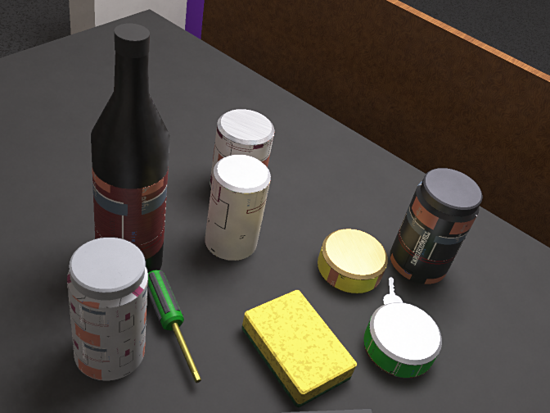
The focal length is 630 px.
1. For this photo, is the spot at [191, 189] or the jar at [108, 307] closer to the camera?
the jar at [108, 307]
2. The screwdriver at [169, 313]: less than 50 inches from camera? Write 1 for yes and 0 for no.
1
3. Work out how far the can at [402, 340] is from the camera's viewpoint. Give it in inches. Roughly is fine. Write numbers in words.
twenty-seven inches
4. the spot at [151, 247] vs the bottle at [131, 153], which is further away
the spot at [151, 247]
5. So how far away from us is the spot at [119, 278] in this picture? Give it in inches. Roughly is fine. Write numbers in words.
twenty-two inches
